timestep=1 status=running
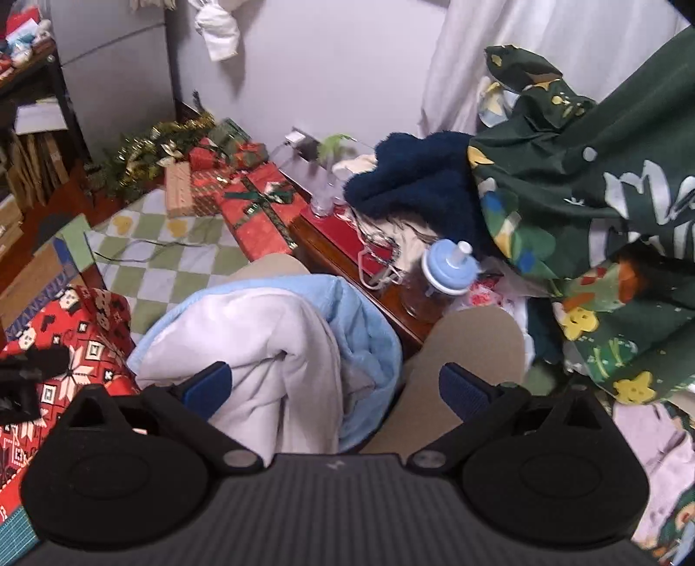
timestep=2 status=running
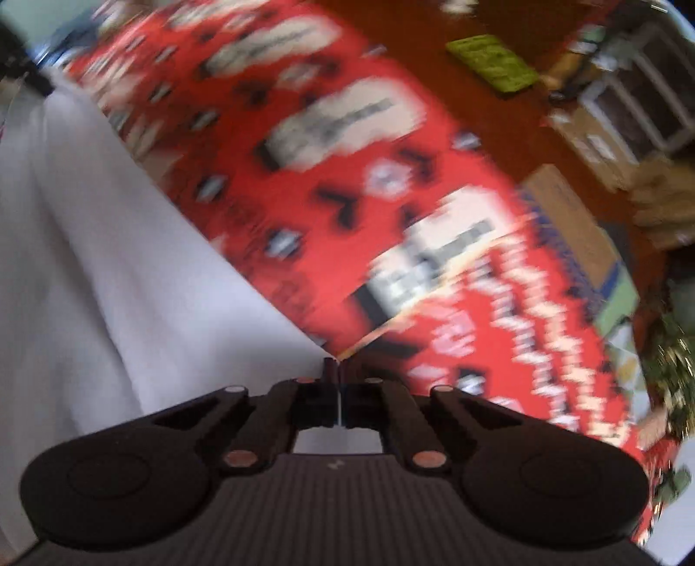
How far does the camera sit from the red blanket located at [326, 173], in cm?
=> 21.6
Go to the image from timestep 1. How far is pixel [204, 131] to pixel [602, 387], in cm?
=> 177.9
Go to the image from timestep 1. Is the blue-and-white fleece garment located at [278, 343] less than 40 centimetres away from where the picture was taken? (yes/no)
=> yes
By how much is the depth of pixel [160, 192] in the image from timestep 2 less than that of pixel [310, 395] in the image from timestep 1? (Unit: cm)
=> 12.3
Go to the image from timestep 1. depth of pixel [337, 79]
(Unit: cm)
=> 73.6
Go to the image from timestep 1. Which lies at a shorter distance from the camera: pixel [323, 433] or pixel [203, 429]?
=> pixel [203, 429]
